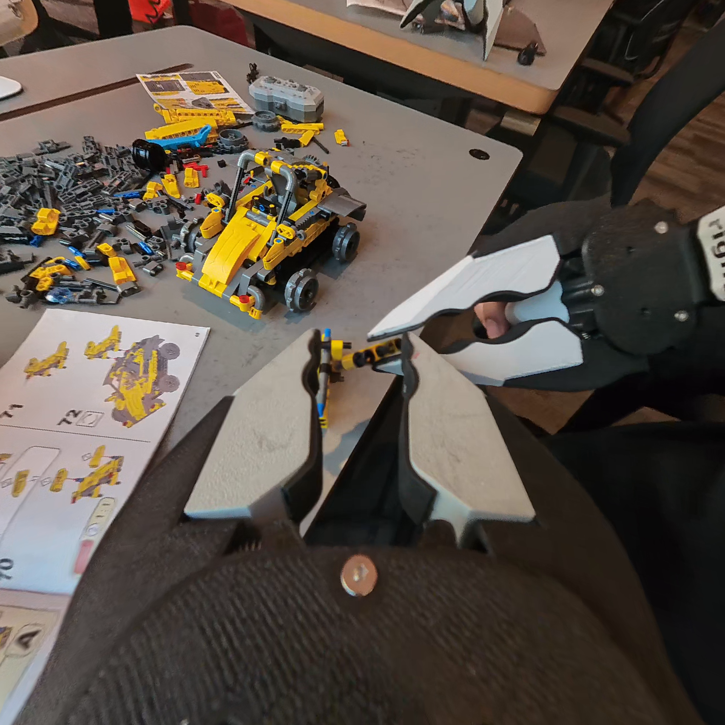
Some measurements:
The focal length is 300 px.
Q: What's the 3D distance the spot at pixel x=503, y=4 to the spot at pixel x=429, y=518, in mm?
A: Roughly 735 millimetres.
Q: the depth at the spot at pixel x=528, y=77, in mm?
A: Roughly 476 millimetres.
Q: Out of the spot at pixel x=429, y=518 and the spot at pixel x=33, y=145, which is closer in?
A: The spot at pixel x=429, y=518.
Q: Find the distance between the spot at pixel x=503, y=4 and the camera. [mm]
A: Roughly 467 millimetres.
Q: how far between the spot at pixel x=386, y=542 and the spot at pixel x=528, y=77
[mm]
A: Roughly 678 millimetres.
